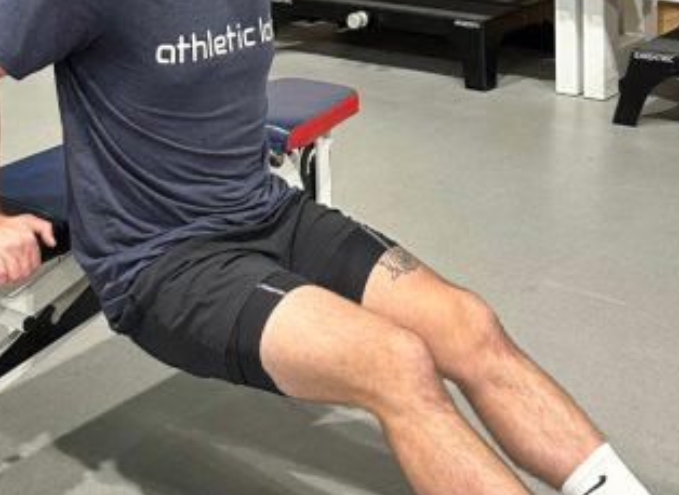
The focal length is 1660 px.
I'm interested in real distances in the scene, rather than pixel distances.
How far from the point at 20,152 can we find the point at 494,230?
146 centimetres

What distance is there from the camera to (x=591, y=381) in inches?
122

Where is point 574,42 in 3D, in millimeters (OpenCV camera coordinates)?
(703, -617, 5046)

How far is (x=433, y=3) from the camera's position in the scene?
5.36 m

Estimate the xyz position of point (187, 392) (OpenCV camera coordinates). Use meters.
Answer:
(-0.28, 0.27, 3.09)

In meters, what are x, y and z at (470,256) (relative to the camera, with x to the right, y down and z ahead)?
(0.29, 0.02, 3.76)

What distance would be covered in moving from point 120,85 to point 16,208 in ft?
1.16

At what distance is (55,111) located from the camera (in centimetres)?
503

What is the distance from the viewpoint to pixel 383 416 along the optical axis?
218 centimetres

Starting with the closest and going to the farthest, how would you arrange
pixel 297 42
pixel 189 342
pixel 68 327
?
pixel 189 342, pixel 68 327, pixel 297 42

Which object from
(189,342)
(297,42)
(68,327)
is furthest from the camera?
(297,42)

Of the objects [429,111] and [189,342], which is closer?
[189,342]

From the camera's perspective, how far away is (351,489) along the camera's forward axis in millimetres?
2727

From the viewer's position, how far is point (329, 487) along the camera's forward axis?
108 inches

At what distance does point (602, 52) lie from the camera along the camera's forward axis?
16.3ft

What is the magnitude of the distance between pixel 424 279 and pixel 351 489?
45cm

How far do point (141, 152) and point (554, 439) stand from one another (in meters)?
0.74

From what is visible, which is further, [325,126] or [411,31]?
[411,31]

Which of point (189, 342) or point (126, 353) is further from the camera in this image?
point (126, 353)

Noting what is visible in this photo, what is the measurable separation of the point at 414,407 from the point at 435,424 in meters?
0.04

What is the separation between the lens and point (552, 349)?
3.25m

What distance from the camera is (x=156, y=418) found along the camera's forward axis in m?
3.00

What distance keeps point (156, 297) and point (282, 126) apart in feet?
2.47
